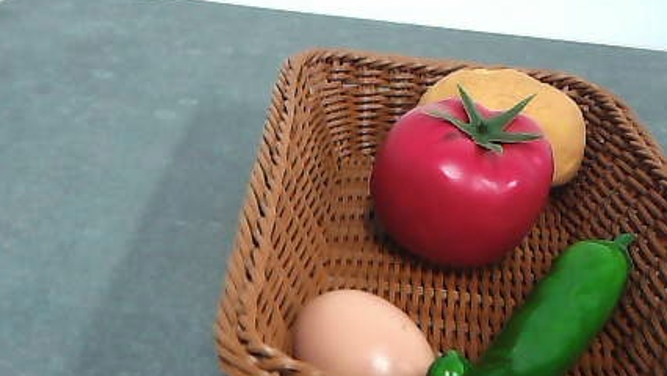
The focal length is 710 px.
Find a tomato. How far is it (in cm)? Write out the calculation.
Position in the image: (461, 176)
Opposite edges: (375, 165), (548, 191)
Size in the image = √((548 - 375)² + (191 - 165)²) = 175 px
True size ≈ 7.7 cm
Depth = focal length · true size / size in the image = 710 · 7.7 / 175 = 31.2 cm
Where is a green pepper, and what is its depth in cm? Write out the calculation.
Position in the image: (555, 326)
Opposite edges: (525, 302), (574, 361)
Size in the image = √((574 - 525)² + (361 - 302)²) = 77 px
True size ≈ 2.9 cm
Depth = focal length · true size / size in the image = 710 · 2.9 / 77 = 26.7 cm
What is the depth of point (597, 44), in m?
0.70
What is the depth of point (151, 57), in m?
0.56
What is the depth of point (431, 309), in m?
0.31
